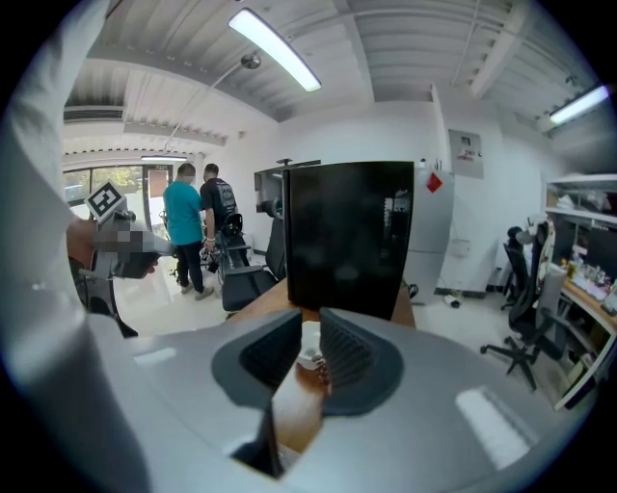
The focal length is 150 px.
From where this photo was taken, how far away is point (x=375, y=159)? 1.659m
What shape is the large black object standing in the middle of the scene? It is rectangular, like an upright box.
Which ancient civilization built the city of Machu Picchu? Machu Picchu was built by the Inca.
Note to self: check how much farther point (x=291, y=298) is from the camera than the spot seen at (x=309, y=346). 0.249m
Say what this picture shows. It shows a fisheye view from a gripper in an office-like workspace, with a big black box-like object ahead, people standing in the background and several office chairs.
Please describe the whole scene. A wide-angle camera looks past two dark gripper fingers into a bright room with white walls and ceiling lights. A large black boxy object stands on a wooden surface in the middle, with two people standing to the left and office chairs and a cluttered desk to the right. Part of another device with a black and white square marker is visible at the left.
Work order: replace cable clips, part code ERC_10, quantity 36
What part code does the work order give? The part code is ERC_10.
